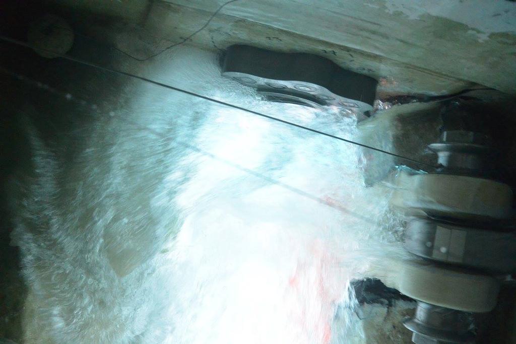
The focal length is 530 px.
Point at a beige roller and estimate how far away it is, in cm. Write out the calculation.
Pixel: (452, 196)
Opposite edges: (393, 192), (511, 200)
Size in the image = sqrt((511 - 393)^2 + (200 - 192)^2) = 118 px
Actual size: about 19.5 cm
Distance from the camera = focal length * actual size / size in the image = 530 * 19.5 / 118 = 87.6 cm
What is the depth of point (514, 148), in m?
0.924
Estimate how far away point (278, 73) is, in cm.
92.6
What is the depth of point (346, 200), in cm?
112.3
